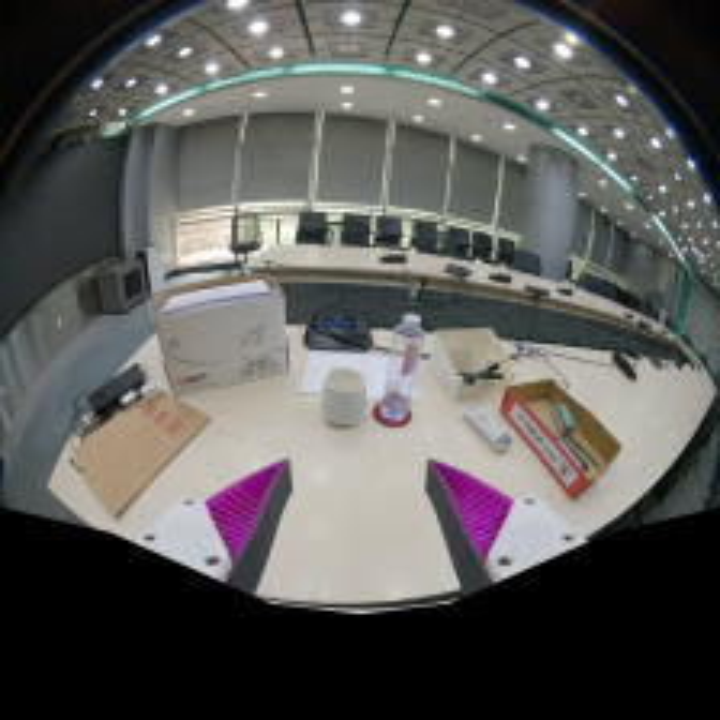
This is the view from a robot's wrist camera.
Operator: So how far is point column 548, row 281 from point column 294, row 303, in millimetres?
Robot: They're about 2784mm apart.
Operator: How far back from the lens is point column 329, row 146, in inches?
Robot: Roughly 155.5in from the viewpoint.
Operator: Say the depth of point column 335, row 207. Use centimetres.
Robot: Roughly 463.9cm from the viewpoint.
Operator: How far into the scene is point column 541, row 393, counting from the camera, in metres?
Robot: Point column 541, row 393 sits about 0.709m away.
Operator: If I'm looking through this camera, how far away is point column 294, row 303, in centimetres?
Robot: Its depth is about 215.2cm.
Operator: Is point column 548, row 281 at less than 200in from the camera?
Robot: yes
